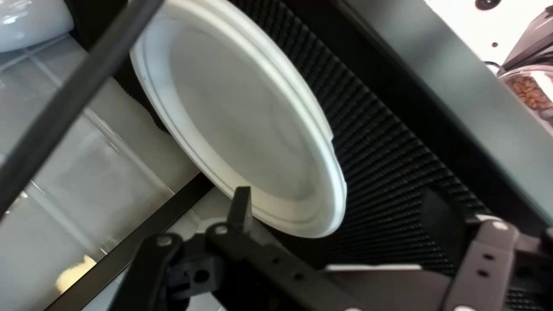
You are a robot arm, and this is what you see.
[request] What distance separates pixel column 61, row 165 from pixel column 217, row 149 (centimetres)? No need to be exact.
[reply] Approx. 21 cm.
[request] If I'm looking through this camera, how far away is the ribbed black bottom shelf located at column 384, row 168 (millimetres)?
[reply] Approx. 188 mm.
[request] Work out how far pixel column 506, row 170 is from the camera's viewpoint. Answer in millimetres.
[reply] Approx. 140 mm.
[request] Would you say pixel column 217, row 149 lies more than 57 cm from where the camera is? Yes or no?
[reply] No.
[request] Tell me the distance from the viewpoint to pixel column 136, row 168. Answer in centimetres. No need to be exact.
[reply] Approx. 40 cm.
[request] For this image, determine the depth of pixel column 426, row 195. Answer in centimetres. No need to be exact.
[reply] Approx. 16 cm.
